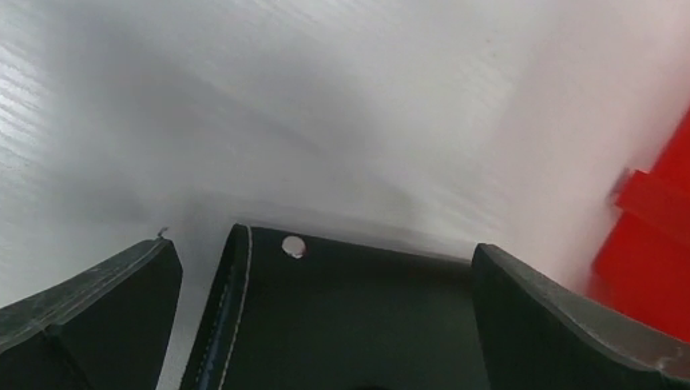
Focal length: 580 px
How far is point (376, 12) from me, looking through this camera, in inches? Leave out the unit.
6.1
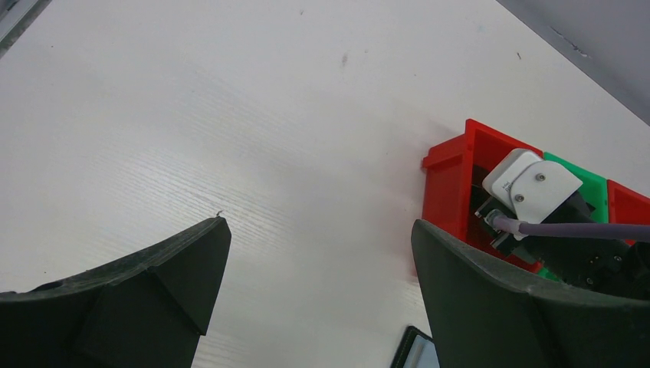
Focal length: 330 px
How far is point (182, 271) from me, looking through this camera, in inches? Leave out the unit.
4.1
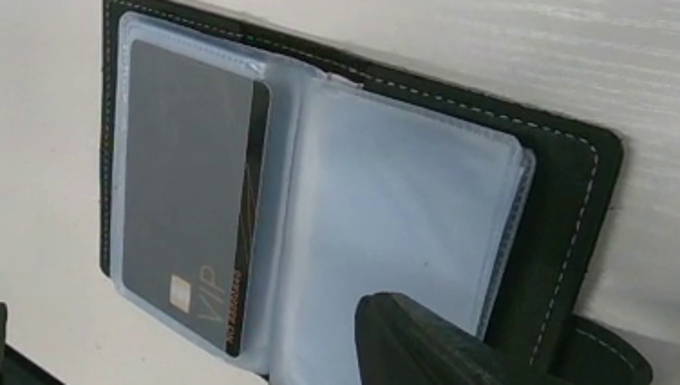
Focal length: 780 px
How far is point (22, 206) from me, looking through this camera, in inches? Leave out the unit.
12.3
